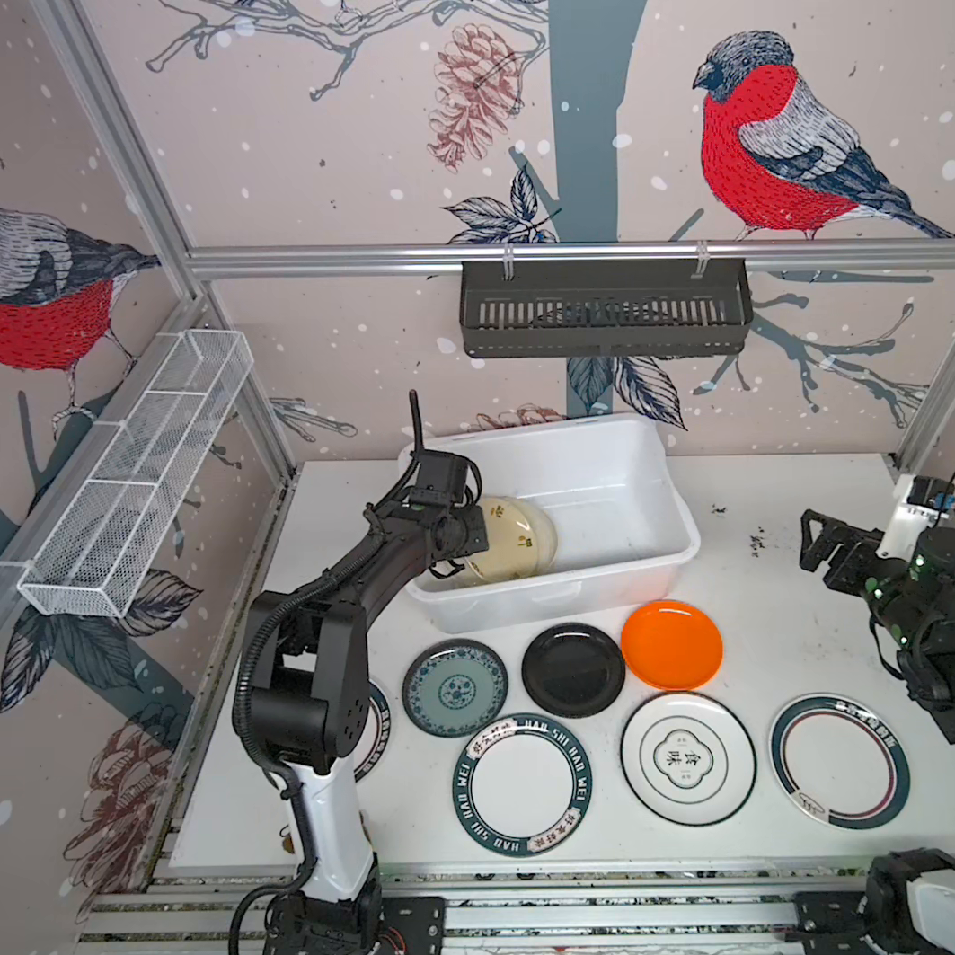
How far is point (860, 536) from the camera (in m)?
0.674
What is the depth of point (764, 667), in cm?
97.8
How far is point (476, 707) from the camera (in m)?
0.925
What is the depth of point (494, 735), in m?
0.892
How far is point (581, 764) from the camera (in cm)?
86.1
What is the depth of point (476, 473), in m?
0.835
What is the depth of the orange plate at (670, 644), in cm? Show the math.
Endpoints: (633, 607), (707, 681)
True span: about 15.5 cm
Span in the image = sqrt((707 - 633)^2 + (681 - 607)^2) = 105 px
Focal length: about 650 px
Distance from the camera = focal length * true span / span in the image = 650 * 15.5 / 105 = 96.0 cm
